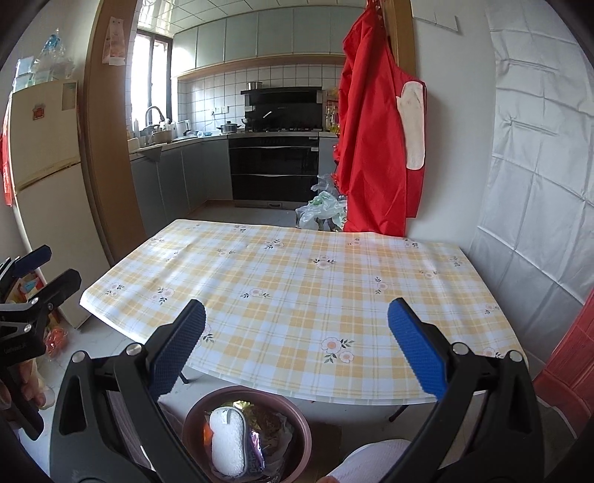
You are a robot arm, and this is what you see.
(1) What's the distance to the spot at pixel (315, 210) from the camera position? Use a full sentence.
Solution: The spot at pixel (315, 210) is at a depth of 1.48 metres.
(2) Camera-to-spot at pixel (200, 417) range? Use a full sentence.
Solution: The spot at pixel (200, 417) sits 0.34 metres from the camera.
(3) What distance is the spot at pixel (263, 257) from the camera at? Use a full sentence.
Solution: The estimated depth of the spot at pixel (263, 257) from the camera is 0.68 metres.
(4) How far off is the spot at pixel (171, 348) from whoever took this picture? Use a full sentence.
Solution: The estimated depth of the spot at pixel (171, 348) from the camera is 0.07 metres.
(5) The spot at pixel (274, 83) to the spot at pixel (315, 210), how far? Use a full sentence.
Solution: Measured point to point, the spot at pixel (274, 83) and the spot at pixel (315, 210) are 1.81 metres apart.
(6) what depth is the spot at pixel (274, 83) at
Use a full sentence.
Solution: The camera sees the spot at pixel (274, 83) at a depth of 2.21 metres.
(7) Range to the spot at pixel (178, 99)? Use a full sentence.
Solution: From the lens, the spot at pixel (178, 99) is about 2.25 metres away.
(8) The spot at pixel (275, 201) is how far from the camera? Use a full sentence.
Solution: The picture puts the spot at pixel (275, 201) at a depth of 2.33 metres.
